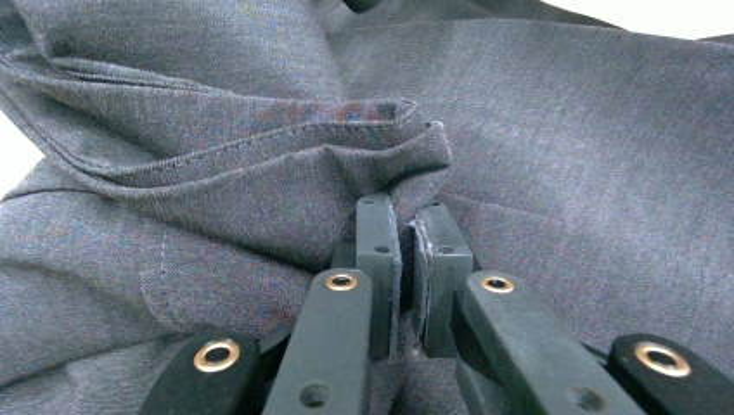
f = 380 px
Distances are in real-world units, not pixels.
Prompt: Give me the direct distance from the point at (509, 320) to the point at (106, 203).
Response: ~102mm

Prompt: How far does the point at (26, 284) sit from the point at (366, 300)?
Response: ~87mm

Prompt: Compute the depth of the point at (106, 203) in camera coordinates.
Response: ~99mm

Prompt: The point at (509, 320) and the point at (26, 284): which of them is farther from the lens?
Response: the point at (26, 284)

